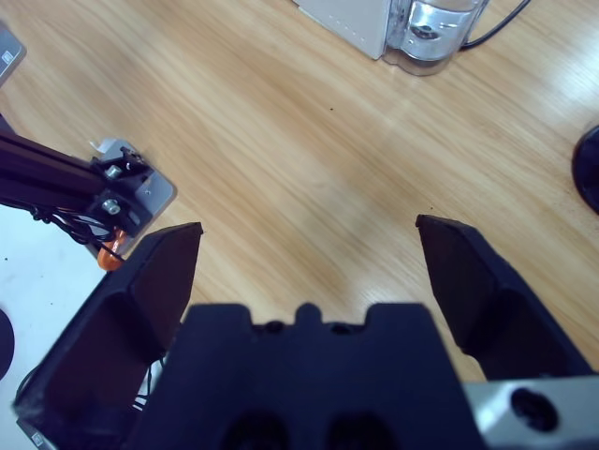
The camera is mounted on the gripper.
Query: Depth of the spot at (112, 209) from the viewer? [m] A rough figure will do. Leave out the unit.
Result: 0.31
Query: Give me the depth of the spot at (134, 67). [m] A rough figure will do. Leave out the unit.
Result: 0.37
Query: What's the z-distance of the spot at (464, 164) from the camera? [m] A rough figure will do. Leave out the unit.
Result: 0.30
